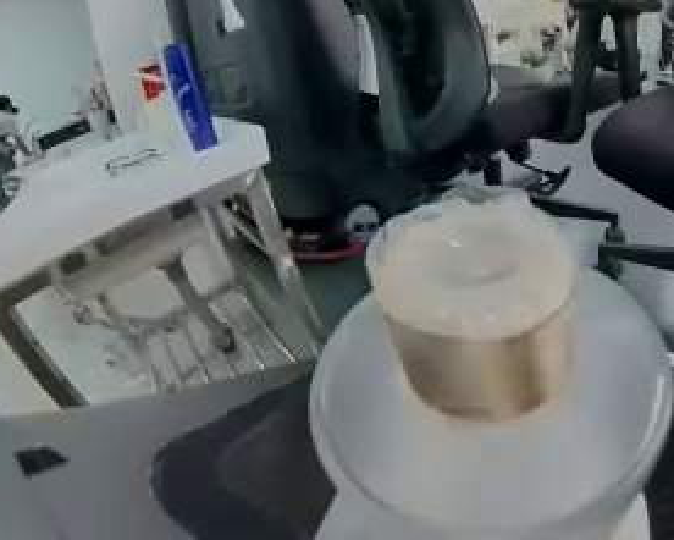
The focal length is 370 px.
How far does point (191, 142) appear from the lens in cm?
64.8

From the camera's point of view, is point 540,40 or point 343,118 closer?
point 343,118

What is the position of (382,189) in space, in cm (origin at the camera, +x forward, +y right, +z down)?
(110.0, 12.8, -23.9)

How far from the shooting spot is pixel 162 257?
62.5 cm

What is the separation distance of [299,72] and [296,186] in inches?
12.46

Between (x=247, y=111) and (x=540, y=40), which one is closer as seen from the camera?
(x=247, y=111)

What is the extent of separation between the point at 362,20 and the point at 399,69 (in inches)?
5.09

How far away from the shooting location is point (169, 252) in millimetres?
621

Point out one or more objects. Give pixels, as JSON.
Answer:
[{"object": "bottle", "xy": [477, 323]}]

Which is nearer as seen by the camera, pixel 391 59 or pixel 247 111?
pixel 391 59

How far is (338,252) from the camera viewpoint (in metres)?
1.121

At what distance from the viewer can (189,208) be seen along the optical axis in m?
0.586

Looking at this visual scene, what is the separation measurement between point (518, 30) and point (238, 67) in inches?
119.60

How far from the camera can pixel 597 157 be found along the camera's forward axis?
1.211 ft

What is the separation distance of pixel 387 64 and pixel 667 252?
67.4 cm

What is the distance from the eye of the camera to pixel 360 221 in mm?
1111

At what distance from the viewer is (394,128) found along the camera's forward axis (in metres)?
0.661

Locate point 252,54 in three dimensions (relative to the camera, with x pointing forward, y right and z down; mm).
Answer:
(917, -256, -544)
